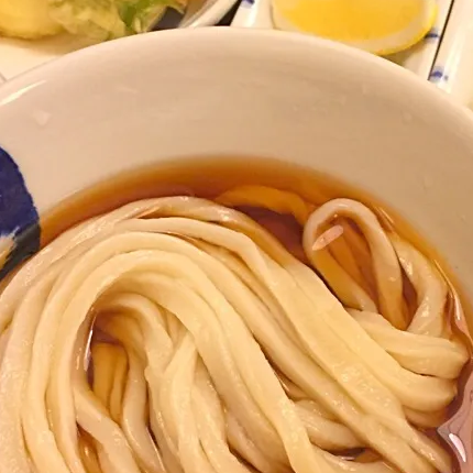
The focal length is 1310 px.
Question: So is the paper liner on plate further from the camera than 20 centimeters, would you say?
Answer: Yes.

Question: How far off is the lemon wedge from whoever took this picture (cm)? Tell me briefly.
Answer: Around 49.3 centimeters.

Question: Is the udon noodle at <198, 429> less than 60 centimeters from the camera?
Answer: Yes.

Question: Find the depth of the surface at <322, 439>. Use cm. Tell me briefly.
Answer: Roughly 35.4 centimeters from the viewpoint.

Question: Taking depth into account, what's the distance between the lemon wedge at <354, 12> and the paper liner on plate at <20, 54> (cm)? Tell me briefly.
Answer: It's about 12.6 centimeters.

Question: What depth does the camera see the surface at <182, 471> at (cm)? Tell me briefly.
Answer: Approximately 35.1 centimeters.

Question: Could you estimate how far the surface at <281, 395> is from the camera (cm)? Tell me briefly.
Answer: It's 35.1 centimeters away.

